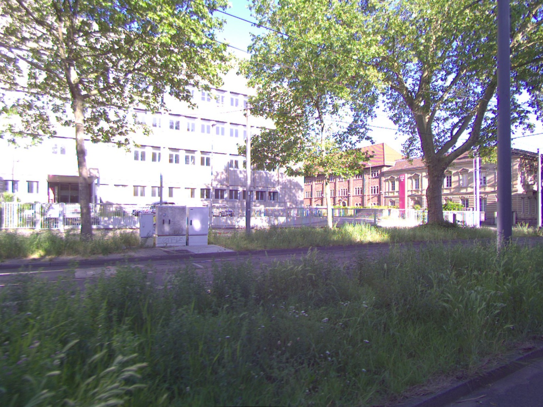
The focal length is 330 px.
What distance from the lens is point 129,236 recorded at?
39.4ft

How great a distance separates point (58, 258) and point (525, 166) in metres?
64.6

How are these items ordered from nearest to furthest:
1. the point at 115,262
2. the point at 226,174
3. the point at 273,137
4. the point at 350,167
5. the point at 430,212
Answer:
the point at 115,262
the point at 273,137
the point at 350,167
the point at 430,212
the point at 226,174

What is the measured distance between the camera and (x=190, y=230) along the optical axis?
13101mm

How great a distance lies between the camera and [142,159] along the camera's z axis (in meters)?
44.0

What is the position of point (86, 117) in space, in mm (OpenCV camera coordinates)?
(-8085, -3608, 14139)

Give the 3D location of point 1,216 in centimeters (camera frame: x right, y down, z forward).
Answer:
(-1939, 87, 2287)

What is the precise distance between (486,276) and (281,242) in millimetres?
8855

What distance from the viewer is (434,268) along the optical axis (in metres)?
4.73

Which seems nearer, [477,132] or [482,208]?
[477,132]

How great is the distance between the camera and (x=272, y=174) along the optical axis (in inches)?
2171

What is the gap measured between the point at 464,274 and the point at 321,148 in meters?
14.3

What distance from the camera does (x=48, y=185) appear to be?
3782 cm

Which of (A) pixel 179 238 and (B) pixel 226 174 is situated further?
(B) pixel 226 174

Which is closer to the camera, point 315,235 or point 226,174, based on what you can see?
point 315,235

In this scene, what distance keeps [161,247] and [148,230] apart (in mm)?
1222

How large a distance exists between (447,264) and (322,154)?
13162 mm

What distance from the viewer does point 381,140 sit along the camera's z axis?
263 feet

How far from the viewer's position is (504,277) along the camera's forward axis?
5.14 metres

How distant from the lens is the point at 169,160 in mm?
46252

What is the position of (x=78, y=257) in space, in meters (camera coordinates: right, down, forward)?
(-5.46, 1.46, 9.13)

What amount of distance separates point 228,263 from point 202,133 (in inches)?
1648

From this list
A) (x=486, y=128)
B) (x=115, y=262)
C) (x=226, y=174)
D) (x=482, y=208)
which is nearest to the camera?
(x=115, y=262)
